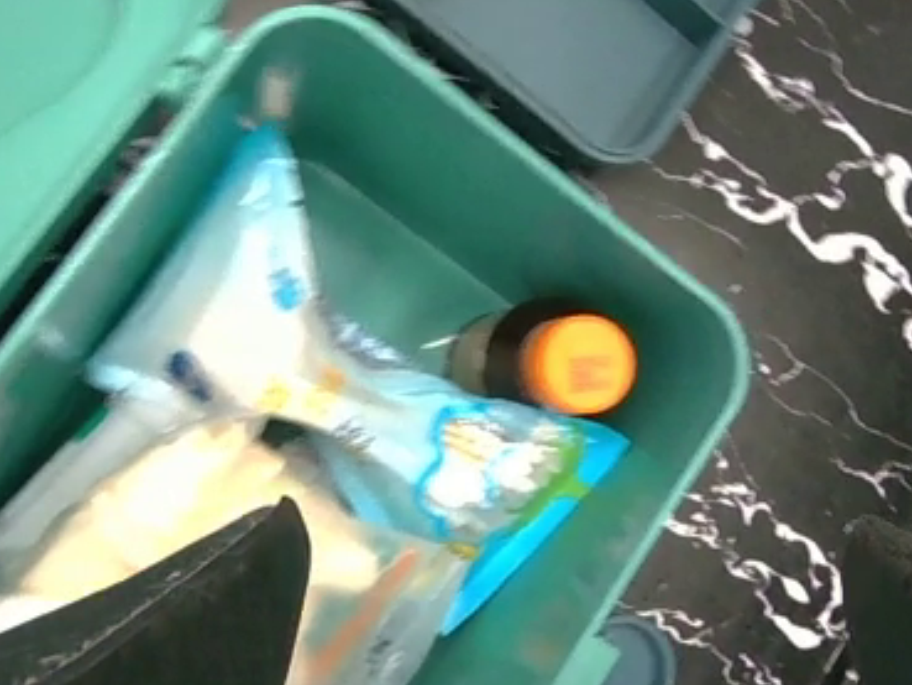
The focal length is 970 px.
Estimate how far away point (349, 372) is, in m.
0.293
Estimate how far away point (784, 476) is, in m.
0.417
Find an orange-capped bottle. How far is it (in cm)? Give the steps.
Pixel: (552, 354)
Opposite edges: (533, 404), (557, 303)
Apparent size = √((557 − 533)² + (404 − 303)²) = 104 px
Physical size ≈ 3.2 cm
Distance from the camera = focal length × physical size ÷ apparent size = 970 × 3.2 ÷ 104 = 29.8 cm
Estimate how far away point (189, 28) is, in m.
0.225
